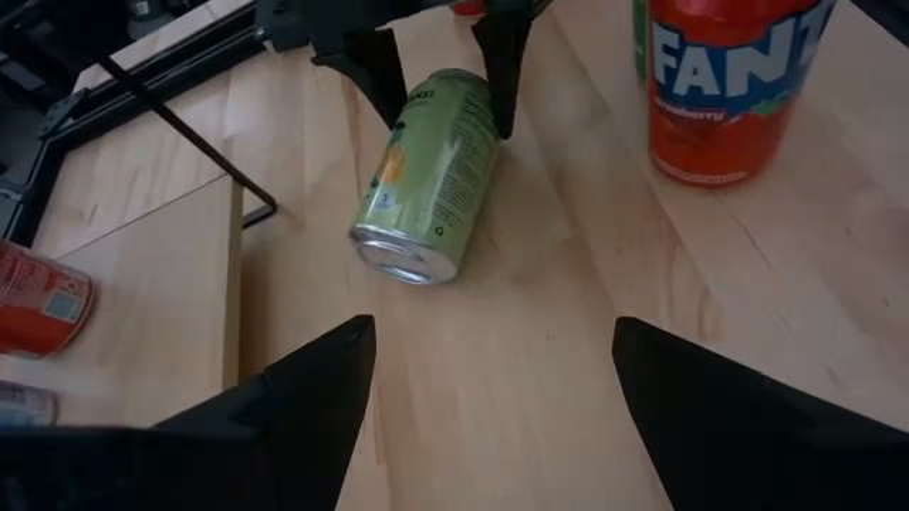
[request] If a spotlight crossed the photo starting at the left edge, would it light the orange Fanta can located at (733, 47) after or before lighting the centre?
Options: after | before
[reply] after
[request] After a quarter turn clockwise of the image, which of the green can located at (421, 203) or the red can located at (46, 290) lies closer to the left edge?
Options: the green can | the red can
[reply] the red can
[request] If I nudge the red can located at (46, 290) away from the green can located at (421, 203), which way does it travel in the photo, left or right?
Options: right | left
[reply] left
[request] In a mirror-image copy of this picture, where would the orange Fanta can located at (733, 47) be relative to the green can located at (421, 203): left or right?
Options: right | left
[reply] left
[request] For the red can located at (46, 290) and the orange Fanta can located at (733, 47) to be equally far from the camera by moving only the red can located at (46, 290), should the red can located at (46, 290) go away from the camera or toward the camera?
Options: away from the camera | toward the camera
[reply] toward the camera
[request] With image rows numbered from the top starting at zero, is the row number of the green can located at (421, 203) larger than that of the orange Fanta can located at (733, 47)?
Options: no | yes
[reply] yes
